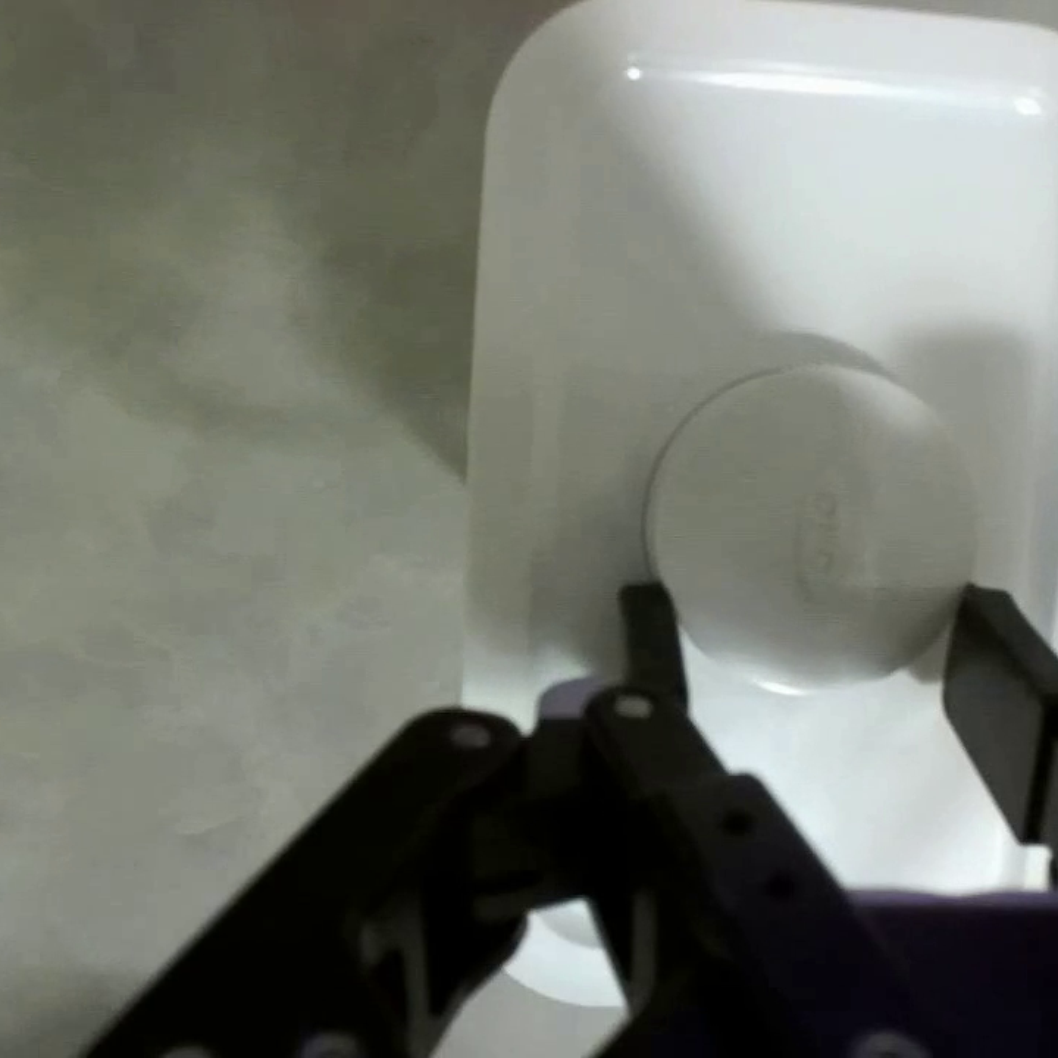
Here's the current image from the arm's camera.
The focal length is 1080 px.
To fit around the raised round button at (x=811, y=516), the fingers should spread 5.1 centimeters.
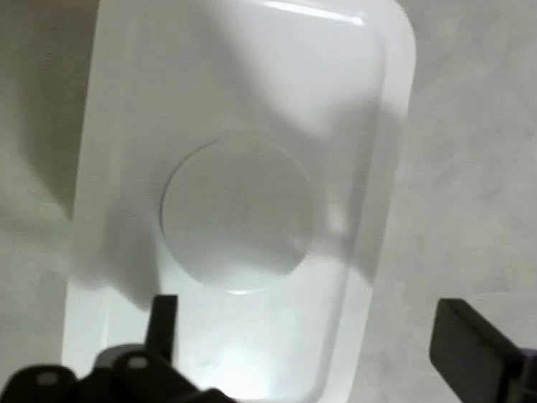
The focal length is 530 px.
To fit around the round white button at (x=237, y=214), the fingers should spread 5.3 centimeters.
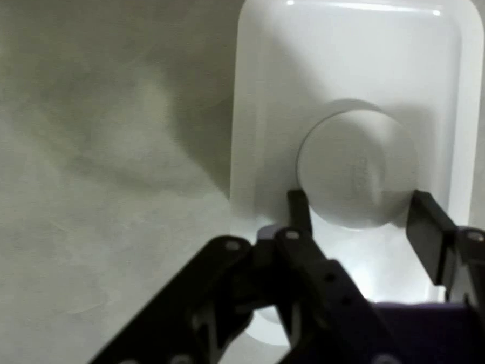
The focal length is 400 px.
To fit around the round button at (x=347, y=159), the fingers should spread 4.8 centimeters.
